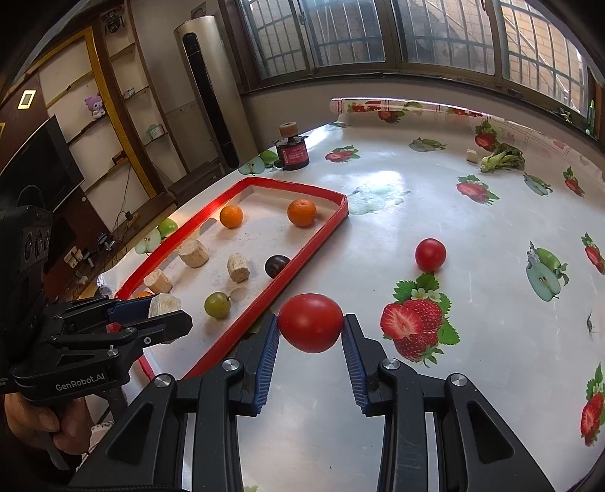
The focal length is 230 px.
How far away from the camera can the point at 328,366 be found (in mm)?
176

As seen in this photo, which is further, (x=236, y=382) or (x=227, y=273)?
(x=227, y=273)

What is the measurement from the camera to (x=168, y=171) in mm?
1725

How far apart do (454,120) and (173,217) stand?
2.167 ft

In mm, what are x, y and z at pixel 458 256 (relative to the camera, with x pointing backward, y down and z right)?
(-218, -4, 164)

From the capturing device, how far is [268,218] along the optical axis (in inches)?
12.86

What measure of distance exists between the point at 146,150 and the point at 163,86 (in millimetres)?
618

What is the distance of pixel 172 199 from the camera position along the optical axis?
1.571 metres

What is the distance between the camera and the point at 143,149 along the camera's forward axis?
140.9cm

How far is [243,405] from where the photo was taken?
0.210ft

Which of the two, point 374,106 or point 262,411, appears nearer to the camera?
point 262,411

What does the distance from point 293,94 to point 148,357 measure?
1.840m

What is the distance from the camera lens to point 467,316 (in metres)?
0.173

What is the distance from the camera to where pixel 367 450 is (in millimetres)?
122

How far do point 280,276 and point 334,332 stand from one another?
0.378 ft

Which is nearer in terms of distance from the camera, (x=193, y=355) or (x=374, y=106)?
(x=193, y=355)

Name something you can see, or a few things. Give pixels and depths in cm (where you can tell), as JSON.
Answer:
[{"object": "red tomato", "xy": [311, 323], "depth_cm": 10.6}, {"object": "small white cube", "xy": [471, 155], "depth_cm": 34.1}, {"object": "green vegetable", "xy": [501, 161]}]

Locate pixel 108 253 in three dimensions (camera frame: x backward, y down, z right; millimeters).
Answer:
(-1282, -59, -1521)
